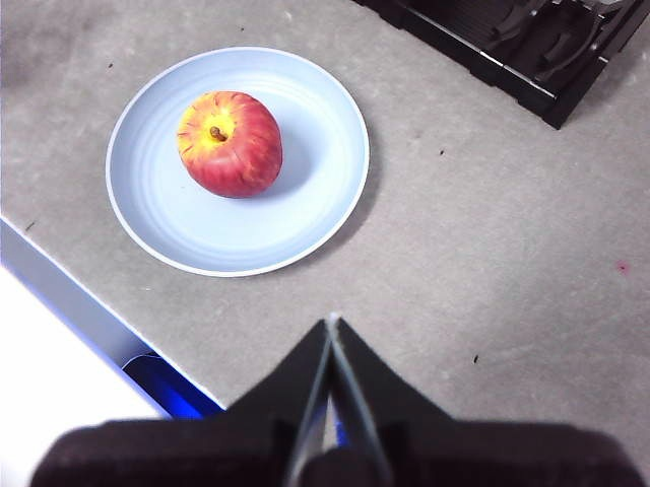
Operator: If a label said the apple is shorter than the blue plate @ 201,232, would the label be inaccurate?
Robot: No
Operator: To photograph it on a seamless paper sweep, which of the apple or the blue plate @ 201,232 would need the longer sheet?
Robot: The blue plate
